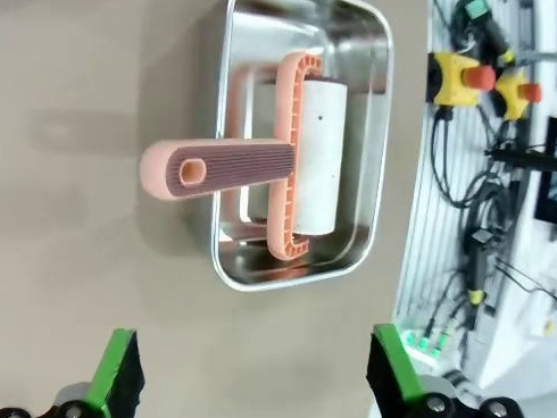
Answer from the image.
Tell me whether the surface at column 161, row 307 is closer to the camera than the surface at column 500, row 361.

Yes.

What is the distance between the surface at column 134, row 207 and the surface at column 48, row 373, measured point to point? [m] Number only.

0.129

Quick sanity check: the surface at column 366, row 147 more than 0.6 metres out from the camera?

No.

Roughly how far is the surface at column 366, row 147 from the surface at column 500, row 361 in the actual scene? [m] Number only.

0.981

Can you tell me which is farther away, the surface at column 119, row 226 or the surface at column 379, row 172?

surface at column 379, row 172

